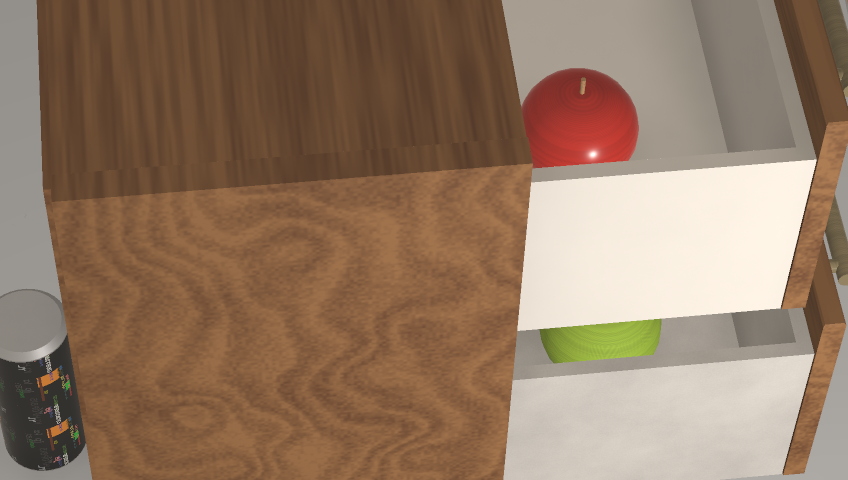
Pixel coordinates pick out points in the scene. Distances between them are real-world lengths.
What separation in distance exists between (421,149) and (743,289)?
22.0 cm

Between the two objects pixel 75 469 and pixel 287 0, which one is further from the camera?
pixel 75 469

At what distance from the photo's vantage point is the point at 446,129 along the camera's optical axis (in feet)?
3.52

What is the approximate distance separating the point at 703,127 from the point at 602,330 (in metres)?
0.13

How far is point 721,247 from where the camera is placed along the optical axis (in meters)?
1.17

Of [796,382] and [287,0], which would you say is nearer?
[287,0]

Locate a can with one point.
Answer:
(37, 382)

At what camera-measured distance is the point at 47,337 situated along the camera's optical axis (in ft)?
4.77

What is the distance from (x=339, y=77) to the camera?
1.09 meters

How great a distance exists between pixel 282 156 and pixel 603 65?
29.9 centimetres

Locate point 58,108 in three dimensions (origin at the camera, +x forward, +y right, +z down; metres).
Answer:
(1.075, -0.161, -0.058)

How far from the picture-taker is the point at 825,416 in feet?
5.22

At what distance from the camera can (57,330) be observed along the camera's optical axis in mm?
1458

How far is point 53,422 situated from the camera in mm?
1509

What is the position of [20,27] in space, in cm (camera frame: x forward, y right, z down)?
(177.6, -29.4, -15.5)

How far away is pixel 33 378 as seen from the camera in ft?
4.81

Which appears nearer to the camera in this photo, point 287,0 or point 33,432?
point 287,0

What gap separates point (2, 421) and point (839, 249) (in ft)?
1.75
